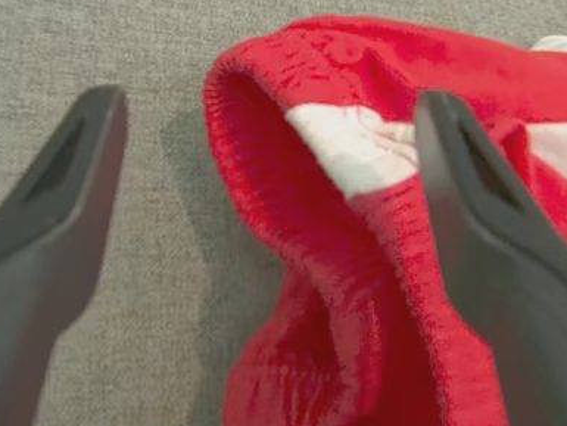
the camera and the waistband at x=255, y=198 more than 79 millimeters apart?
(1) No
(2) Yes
2
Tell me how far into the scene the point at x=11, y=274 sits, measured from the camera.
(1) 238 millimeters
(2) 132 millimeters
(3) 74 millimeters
3
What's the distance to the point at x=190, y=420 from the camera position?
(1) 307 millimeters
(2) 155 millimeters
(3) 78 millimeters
2
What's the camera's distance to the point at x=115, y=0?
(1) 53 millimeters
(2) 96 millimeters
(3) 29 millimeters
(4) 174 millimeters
4
